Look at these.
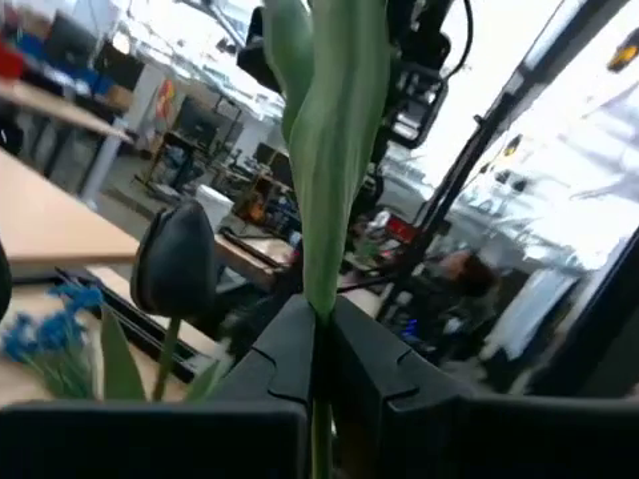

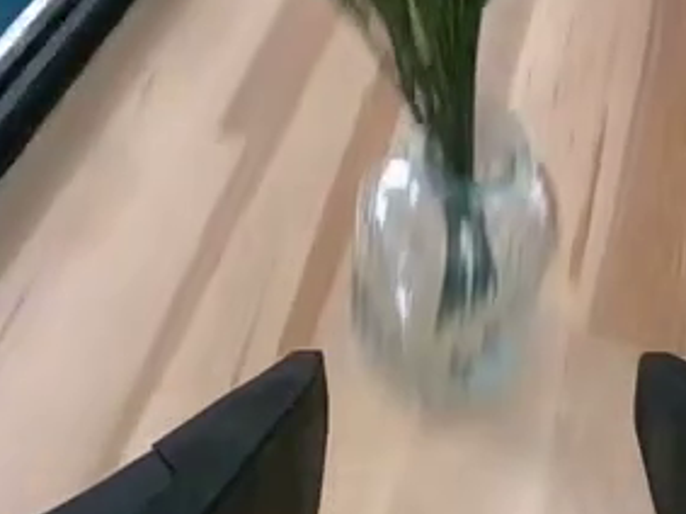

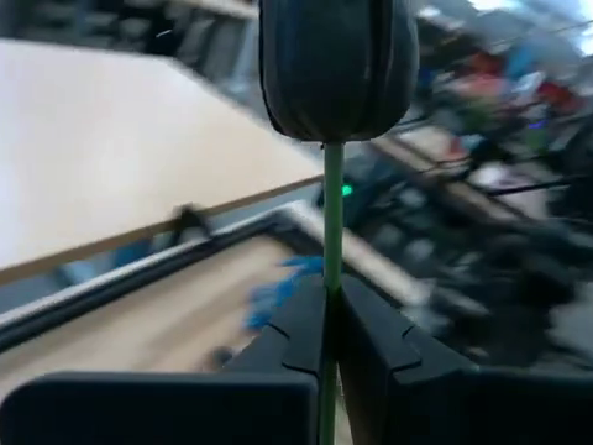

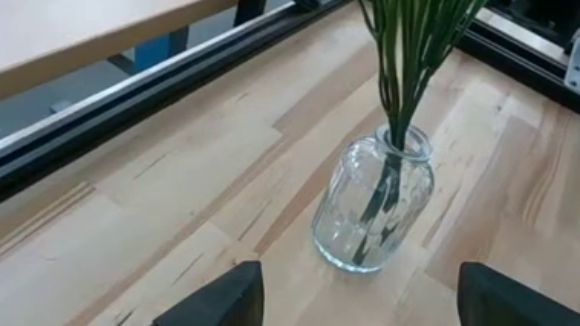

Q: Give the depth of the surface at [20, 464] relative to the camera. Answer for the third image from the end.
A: about 26.2 centimetres
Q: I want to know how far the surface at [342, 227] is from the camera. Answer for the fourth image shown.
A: about 32.3 centimetres
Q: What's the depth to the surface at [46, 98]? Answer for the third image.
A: about 82.2 centimetres
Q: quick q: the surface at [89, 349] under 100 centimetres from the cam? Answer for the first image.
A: yes
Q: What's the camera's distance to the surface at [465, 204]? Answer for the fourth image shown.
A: about 41.4 centimetres
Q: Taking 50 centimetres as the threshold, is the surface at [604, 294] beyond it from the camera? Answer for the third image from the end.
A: no
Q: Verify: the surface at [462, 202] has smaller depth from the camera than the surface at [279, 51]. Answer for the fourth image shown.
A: yes
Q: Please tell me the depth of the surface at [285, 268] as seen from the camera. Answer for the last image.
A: about 32.1 centimetres
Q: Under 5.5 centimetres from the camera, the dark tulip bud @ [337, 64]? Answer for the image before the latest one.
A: no
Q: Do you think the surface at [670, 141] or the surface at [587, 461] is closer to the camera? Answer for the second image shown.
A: the surface at [587, 461]
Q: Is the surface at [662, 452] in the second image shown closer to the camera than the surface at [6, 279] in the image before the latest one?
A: yes
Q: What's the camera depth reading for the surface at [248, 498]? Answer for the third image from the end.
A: about 7.1 centimetres
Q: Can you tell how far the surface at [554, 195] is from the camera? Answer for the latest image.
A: about 45.5 centimetres
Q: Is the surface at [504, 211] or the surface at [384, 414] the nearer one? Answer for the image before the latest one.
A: the surface at [384, 414]
